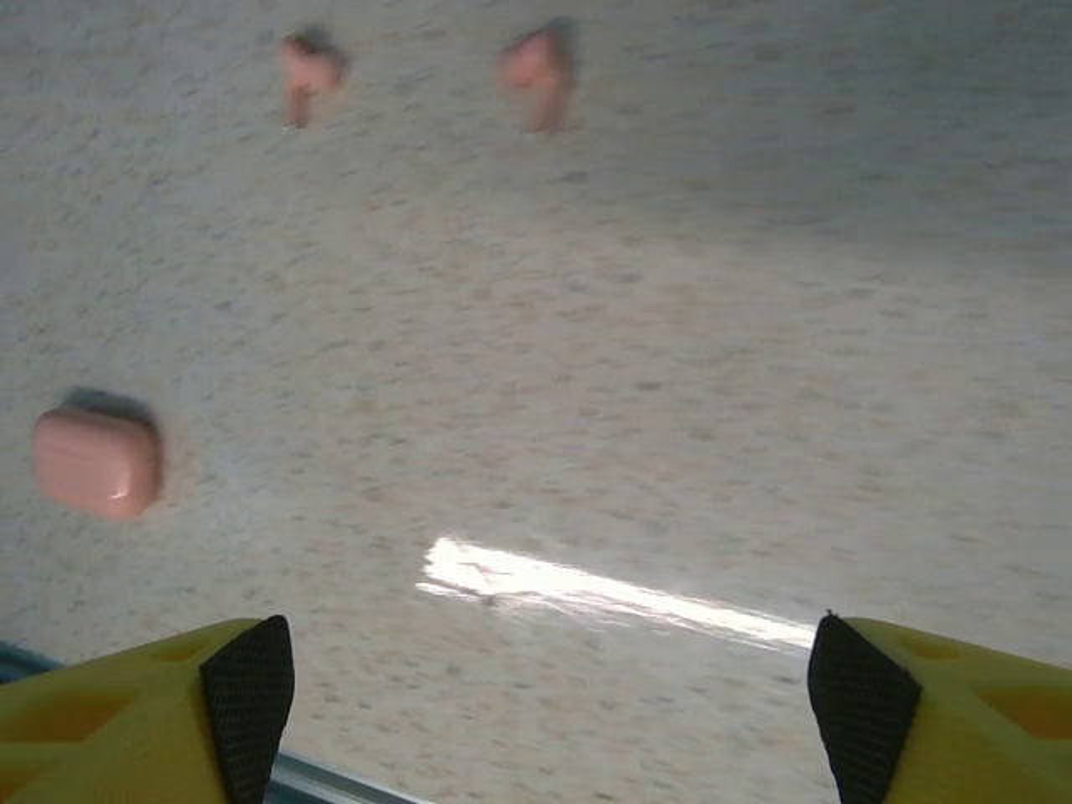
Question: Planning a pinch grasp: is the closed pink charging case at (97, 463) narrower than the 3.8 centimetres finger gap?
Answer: no

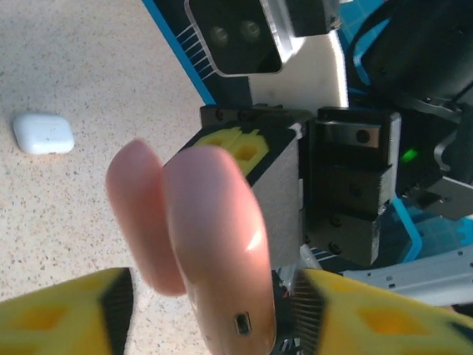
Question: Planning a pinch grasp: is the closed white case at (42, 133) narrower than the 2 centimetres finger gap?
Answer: no

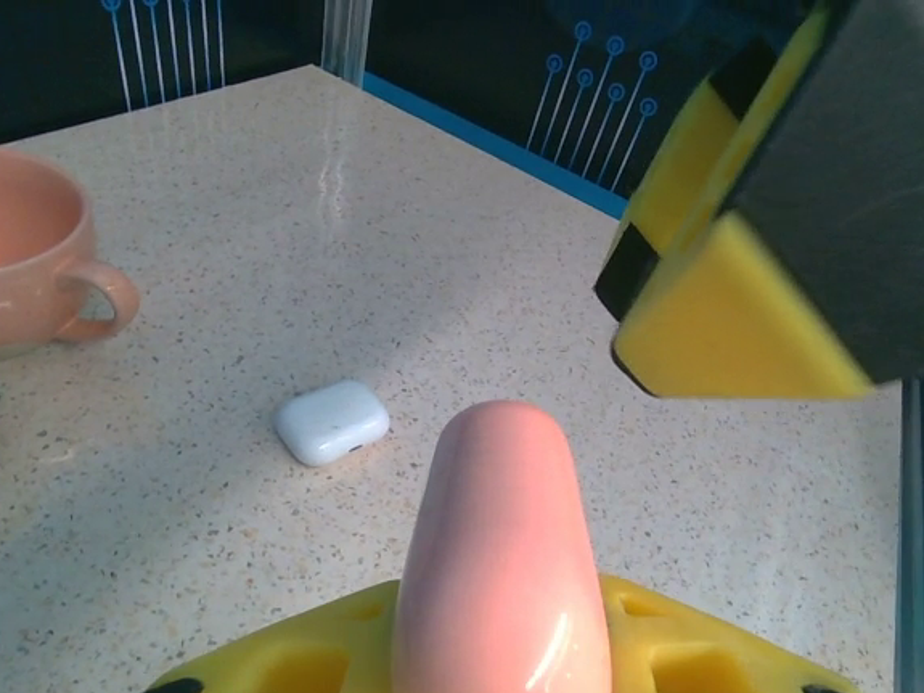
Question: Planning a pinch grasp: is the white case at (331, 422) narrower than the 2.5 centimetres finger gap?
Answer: no

